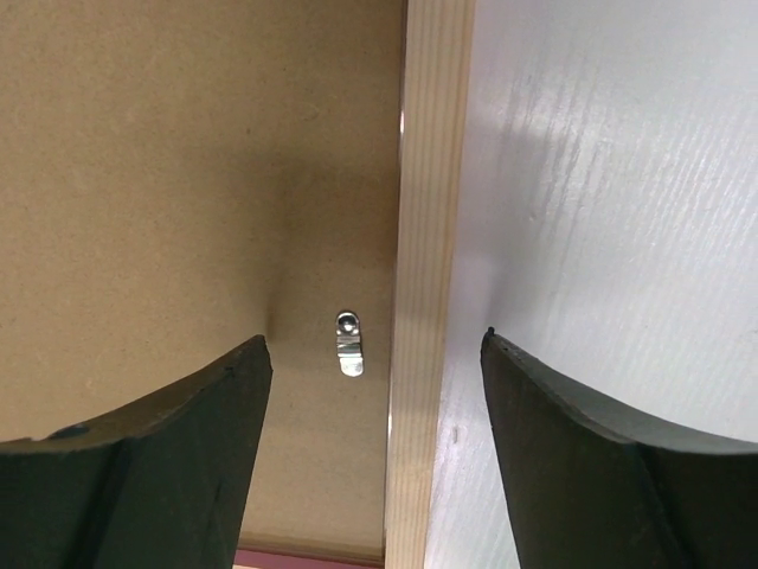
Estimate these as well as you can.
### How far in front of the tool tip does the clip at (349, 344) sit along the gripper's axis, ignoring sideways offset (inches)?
0.3 in

